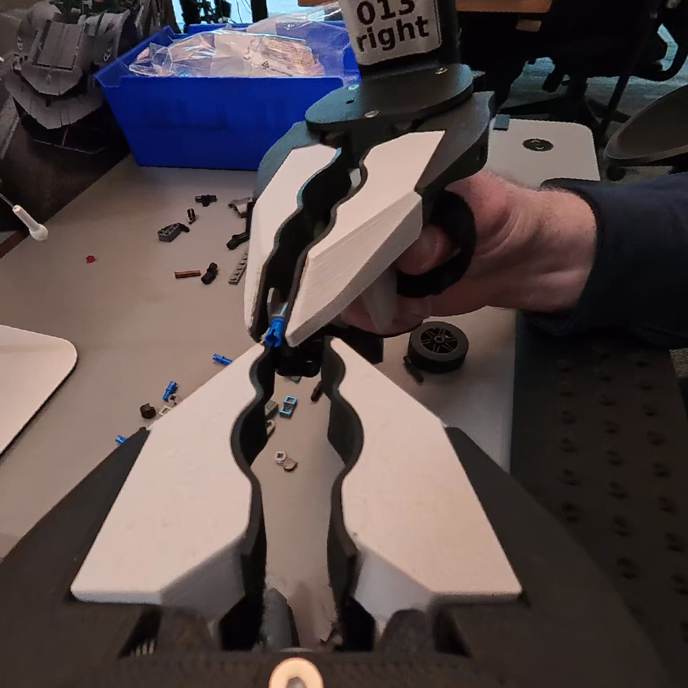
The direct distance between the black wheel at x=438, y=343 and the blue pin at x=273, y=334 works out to 0.224 meters.
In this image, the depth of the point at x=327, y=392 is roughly 0.122 meters.
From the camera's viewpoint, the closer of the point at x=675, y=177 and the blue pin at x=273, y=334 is the blue pin at x=273, y=334.
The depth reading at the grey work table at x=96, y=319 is 0.362 meters.
